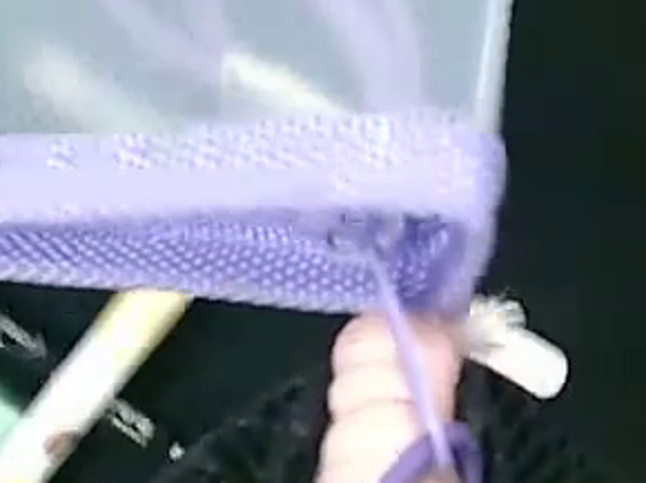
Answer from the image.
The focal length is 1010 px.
Input: Measure the point at [533, 248] to the point at [239, 370], straight line. Give it in millimeters. Tell me briefly.
Output: The real-world distance between the point at [533, 248] and the point at [239, 370] is approximately 79 millimeters.
Input: What's the camera's distance to the point at [128, 23]? Give it in millimeters. Tell me briefly.
Output: Seen from the camera, the point at [128, 23] lies at a depth of 237 millimeters.
Input: How far from the camera would you say the point at [239, 370] is? Give it in millimeters. Tell me briefly.
Output: The point at [239, 370] appears at a camera distance of 245 millimeters.
Input: What is the true 3D distance from the point at [569, 357] to the point at [21, 1]? Give it in millimeters. Tell me briefly.
Output: From the point at [569, 357] to the point at [21, 1] it is 155 millimeters.
Input: Depth of the point at [591, 421] from the viewer? Give it in millimeters. Tell me briefly.
Output: The point at [591, 421] is at a depth of 259 millimeters.
Input: What depth does the camera see the point at [540, 43] at? Give it in millimeters. Tell me briefly.
Output: From where the picture was taken, the point at [540, 43] is about 250 millimeters away.
Input: Can you tell how far the point at [21, 1] is from the camera? Give it in millimeters. Tell me briefly.
Output: The point at [21, 1] sits 234 millimeters from the camera.
